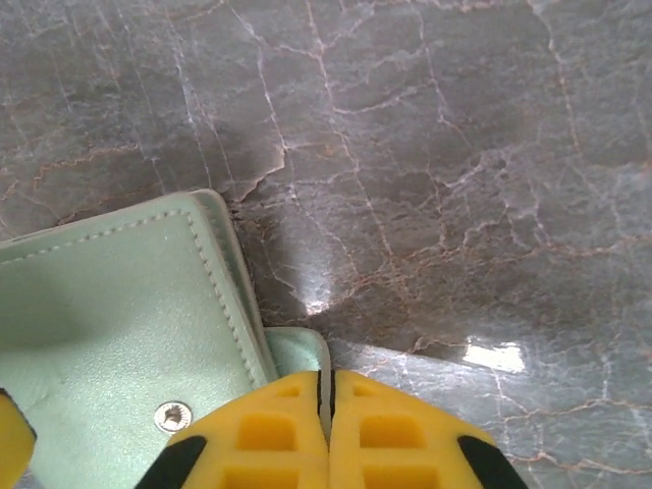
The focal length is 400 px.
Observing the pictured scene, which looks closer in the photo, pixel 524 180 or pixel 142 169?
pixel 524 180

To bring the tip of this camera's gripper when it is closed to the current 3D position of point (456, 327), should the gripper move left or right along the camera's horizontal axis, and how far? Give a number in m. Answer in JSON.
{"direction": "right", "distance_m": 0.031}

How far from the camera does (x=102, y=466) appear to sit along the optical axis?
0.377 ft

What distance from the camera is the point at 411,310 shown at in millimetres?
100

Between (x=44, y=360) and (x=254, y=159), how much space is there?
8.0cm

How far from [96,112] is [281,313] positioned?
7.4cm

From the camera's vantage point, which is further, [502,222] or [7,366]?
[7,366]

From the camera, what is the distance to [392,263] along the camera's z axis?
9.8 centimetres

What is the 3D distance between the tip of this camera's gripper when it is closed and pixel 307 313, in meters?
0.023

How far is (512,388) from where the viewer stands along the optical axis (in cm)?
10.0

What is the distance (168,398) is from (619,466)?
117 mm

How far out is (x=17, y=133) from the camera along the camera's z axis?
11.5 cm

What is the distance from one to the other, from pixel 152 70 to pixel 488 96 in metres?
0.080

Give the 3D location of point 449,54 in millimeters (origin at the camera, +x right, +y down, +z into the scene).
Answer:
(24, -38, 81)

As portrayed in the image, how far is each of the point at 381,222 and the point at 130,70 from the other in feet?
0.242

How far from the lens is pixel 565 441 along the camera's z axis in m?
0.100

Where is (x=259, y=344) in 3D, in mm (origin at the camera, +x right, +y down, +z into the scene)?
(-19, 27, 105)

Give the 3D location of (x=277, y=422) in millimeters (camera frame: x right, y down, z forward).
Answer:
(-9, 32, 70)

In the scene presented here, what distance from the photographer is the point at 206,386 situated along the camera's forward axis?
0.105 meters

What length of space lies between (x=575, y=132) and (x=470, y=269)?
0.117 feet

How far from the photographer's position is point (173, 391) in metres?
0.106

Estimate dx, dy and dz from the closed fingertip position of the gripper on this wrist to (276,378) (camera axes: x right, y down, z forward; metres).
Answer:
(-0.015, 0.002, 0.014)

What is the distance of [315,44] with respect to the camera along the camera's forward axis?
0.087 meters

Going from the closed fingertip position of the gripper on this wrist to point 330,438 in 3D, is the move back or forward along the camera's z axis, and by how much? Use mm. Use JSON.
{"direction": "back", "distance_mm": 30}
